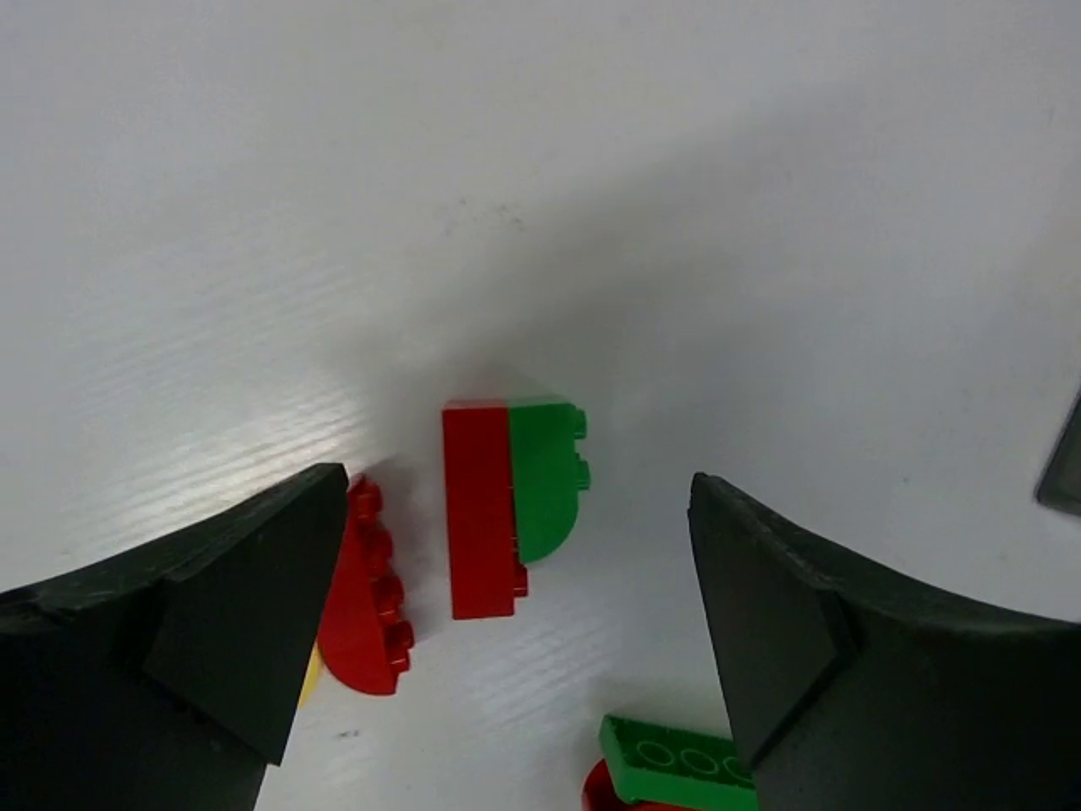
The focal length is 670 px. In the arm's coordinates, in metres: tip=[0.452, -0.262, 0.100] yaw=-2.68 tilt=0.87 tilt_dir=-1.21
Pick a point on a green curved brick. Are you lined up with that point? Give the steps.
Green curved brick: at (549, 473)
Going straight down, the gripper lands at: (502, 464)
Offset right in the picture ≈ 0.014 m
Offset up in the picture ≈ -0.004 m
Picture right, in the arm's axes = (cos(yaw), sin(yaw)) = (cos(-2.68), sin(-2.68)) = (-0.895, -0.445)
Picture up, in the arm's axes = (-sin(yaw), cos(yaw)) = (0.445, -0.895)
Move = offset right × picture right + offset up × picture up = 0.014 × (-0.895, -0.445) + (-0.004) × (0.445, -0.895) = (-0.014, -0.003) m
Goal = tip + move = (0.452, -0.262) + (-0.014, -0.003) = (0.438, -0.265) m
Length of the move = √((-0.014)² + (-0.003)²) = 0.014 m
Lined up (within 0.02 m)? 0.014 < 0.02, so yes
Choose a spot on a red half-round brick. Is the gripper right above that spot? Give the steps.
Red half-round brick: at (363, 592)
Going straight down, the gripper lands at: (502, 464)
Offset right in the picture ≈ -0.040 m
Offset up in the picture ≈ -0.038 m
Picture right, in the arm's axes = (cos(yaw), sin(yaw)) = (cos(-2.68), sin(-2.68)) = (-0.895, -0.445)
Picture up, in the arm's axes = (-sin(yaw), cos(yaw)) = (0.445, -0.895)
Move = offset right × picture right + offset up × picture up = -0.040 × (-0.895, -0.445) + (-0.038) × (0.445, -0.895) = (0.019, 0.052) m
Goal = tip + move = (0.452, -0.262) + (0.019, 0.052) = (0.471, -0.210) m
Length of the move = √(0.019² + 0.052²) = 0.055 m
Lined up (within 0.02 m)? 0.055 ≥ 0.02, so no
